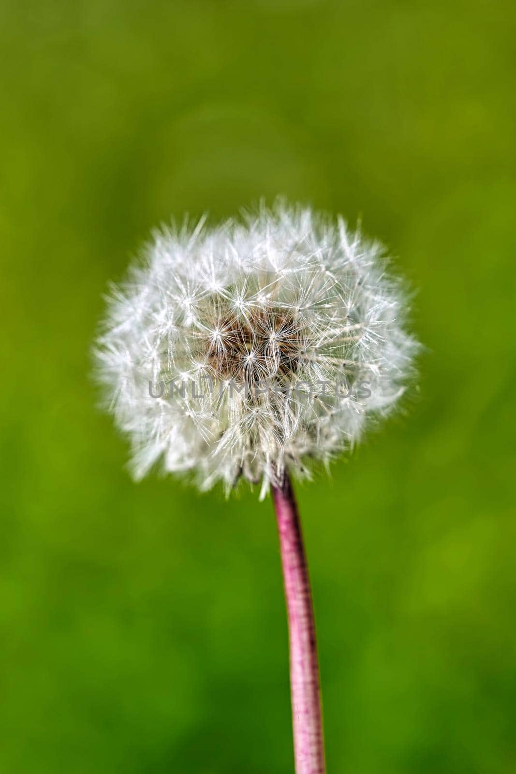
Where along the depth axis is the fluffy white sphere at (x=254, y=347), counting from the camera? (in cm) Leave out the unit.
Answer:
12
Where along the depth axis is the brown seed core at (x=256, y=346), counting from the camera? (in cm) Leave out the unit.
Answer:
12
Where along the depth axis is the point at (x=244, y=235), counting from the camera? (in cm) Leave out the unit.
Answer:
14
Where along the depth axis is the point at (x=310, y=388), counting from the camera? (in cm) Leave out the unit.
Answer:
13
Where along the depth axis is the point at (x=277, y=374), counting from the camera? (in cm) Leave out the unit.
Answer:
12
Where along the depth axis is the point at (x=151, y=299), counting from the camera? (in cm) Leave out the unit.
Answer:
14
